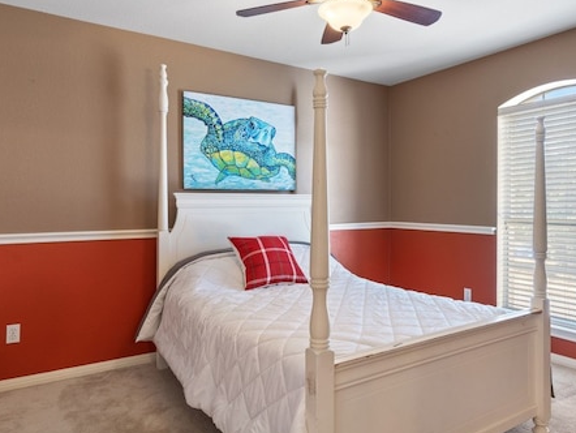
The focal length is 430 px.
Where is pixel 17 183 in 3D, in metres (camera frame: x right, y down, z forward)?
(-1.73, -0.22, 2.93)

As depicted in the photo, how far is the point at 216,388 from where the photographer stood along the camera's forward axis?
2094 millimetres

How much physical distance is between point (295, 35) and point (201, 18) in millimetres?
688

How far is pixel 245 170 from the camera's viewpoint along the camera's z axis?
3.67 meters

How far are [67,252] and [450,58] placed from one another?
133 inches

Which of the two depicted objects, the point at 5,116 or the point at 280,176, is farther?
the point at 280,176

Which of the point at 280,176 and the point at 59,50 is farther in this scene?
the point at 280,176

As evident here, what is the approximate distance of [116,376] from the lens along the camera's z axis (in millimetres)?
3105

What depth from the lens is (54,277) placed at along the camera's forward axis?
10.0 feet

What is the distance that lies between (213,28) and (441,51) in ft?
6.03

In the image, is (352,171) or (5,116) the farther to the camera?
(352,171)

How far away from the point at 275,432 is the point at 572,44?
3195 mm

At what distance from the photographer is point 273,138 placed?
379cm

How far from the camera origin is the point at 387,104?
4.59 m

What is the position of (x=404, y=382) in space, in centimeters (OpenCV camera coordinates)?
(46, 65, 169)

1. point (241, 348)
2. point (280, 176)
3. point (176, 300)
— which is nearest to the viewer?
point (241, 348)

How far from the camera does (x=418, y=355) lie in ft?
5.63

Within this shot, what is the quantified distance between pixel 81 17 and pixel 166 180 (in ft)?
4.03

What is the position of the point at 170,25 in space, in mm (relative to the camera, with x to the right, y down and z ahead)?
(-830, -1358, 3108)

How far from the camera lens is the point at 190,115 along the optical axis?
11.3 feet

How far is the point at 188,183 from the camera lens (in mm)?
3463

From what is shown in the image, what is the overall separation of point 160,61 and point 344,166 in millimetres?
1928

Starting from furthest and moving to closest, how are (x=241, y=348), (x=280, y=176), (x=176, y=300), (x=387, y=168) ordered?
(x=387, y=168)
(x=280, y=176)
(x=176, y=300)
(x=241, y=348)
